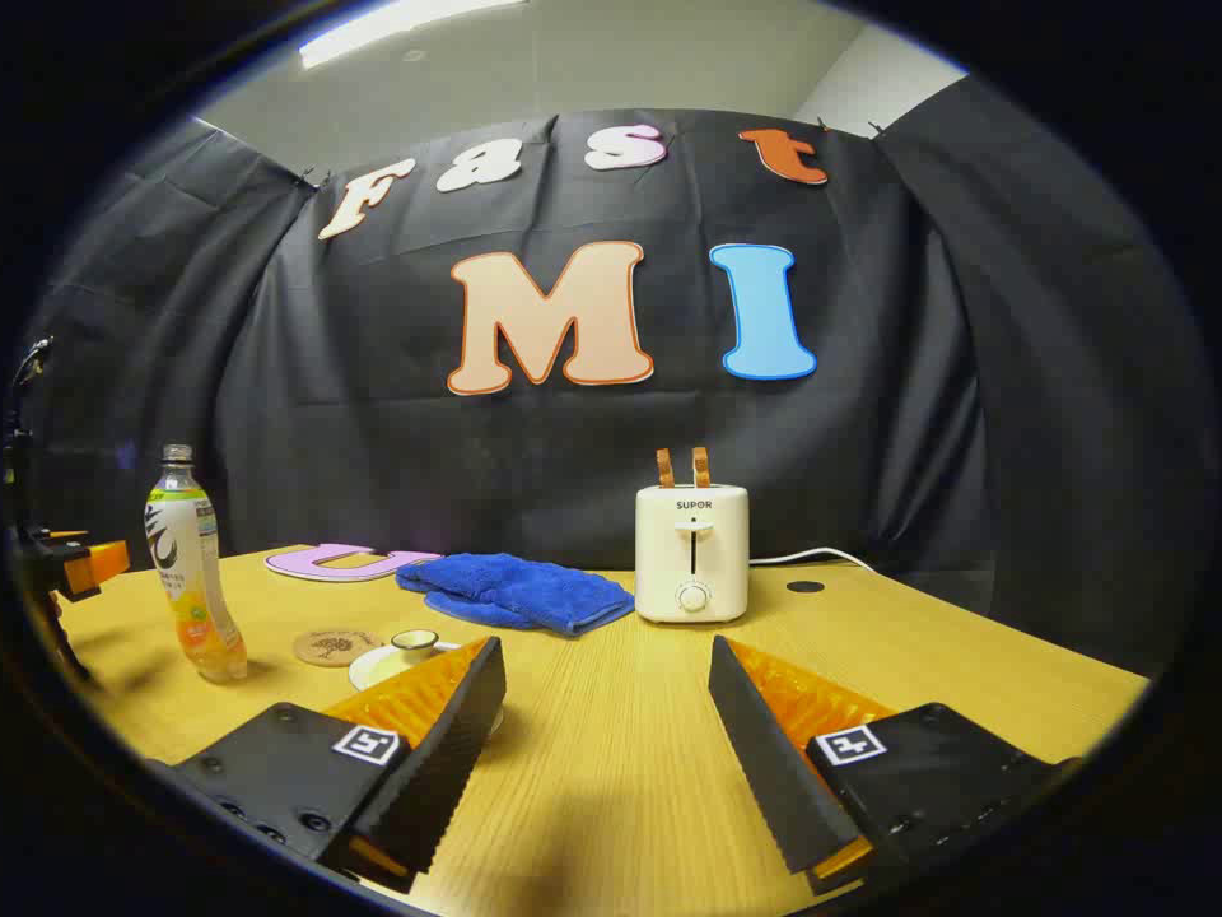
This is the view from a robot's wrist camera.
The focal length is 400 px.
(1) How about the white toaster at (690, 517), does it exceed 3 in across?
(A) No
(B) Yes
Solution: (B)
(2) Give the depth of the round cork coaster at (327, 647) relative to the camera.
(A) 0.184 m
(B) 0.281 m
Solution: (B)
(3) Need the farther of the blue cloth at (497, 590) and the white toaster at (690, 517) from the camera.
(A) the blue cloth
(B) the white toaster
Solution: (A)
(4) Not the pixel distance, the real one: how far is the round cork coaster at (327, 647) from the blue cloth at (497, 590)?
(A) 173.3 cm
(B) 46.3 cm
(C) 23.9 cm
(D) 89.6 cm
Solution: (C)
